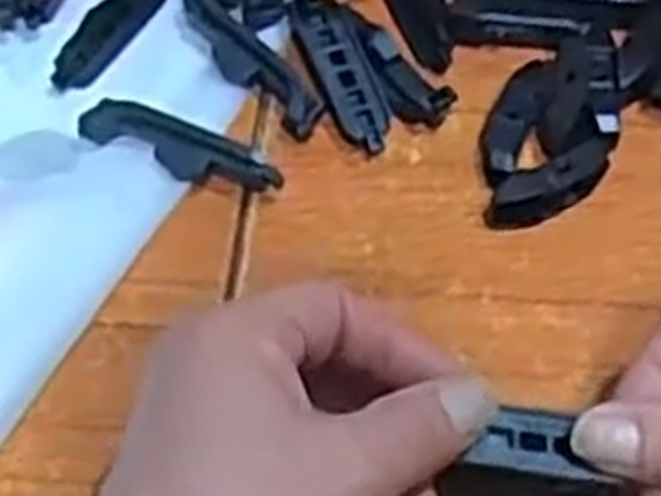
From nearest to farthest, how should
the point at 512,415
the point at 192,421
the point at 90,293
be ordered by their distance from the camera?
the point at 192,421, the point at 512,415, the point at 90,293

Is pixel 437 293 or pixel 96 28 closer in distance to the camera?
pixel 437 293

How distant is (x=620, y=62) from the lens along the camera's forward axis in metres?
0.495

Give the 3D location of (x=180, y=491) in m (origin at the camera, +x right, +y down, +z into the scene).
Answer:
(-0.033, 0.053, 0.302)

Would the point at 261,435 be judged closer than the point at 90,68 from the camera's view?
Yes

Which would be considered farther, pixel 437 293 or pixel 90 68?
pixel 90 68

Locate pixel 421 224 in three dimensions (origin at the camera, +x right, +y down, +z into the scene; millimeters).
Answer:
(31, -8, 469)

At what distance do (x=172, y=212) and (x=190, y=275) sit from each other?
2.5 centimetres

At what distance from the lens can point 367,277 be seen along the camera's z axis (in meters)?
0.455

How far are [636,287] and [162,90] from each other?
0.183 metres

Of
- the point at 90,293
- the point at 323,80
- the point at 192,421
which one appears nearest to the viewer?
the point at 192,421

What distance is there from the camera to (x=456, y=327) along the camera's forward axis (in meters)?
0.444

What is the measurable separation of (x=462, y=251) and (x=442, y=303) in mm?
23

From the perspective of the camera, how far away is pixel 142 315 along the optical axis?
1.476 feet

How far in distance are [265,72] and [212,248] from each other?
71 mm

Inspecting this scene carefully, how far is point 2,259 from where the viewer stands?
44.8cm

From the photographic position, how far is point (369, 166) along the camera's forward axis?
0.484m

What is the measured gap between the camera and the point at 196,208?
473mm

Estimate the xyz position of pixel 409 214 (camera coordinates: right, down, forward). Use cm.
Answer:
(2.7, -1.2, 47.1)

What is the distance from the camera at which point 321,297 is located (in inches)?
14.38

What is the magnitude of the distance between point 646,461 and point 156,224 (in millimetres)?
188

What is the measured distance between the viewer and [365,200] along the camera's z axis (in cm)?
47.6

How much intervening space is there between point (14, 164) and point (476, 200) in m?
0.163
